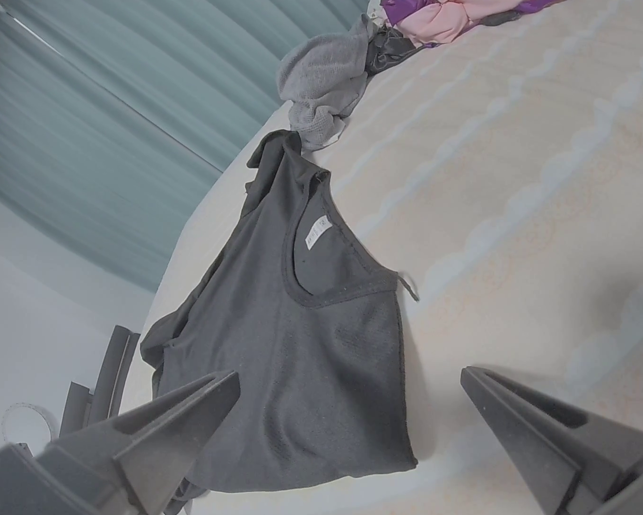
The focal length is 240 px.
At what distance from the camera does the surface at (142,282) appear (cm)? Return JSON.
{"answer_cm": 218.8}
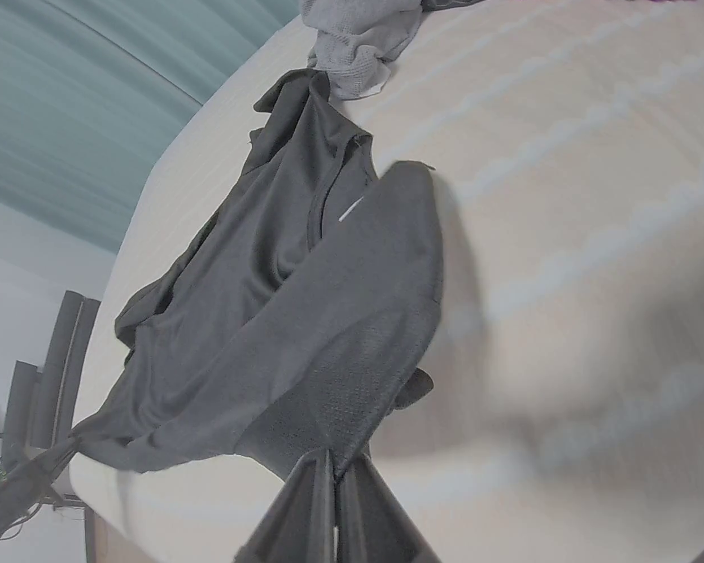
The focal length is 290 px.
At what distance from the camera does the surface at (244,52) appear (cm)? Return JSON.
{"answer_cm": 115.1}
